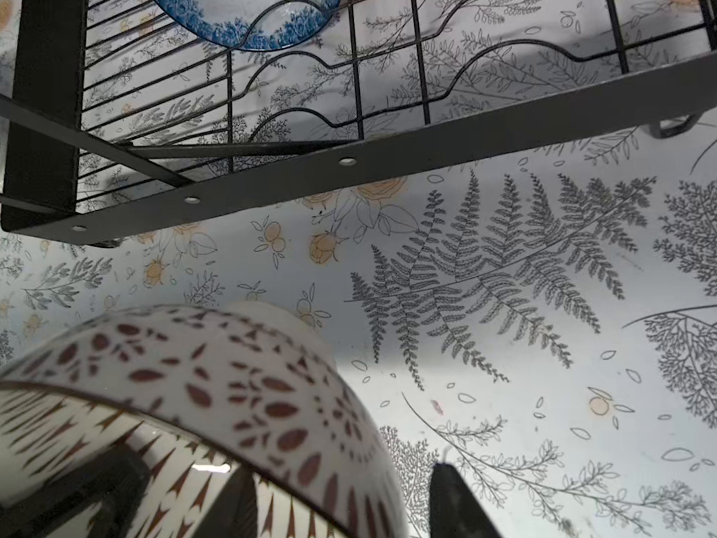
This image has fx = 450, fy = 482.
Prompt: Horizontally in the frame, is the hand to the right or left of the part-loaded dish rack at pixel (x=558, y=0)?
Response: left

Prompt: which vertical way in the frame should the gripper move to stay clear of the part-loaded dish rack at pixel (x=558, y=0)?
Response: down

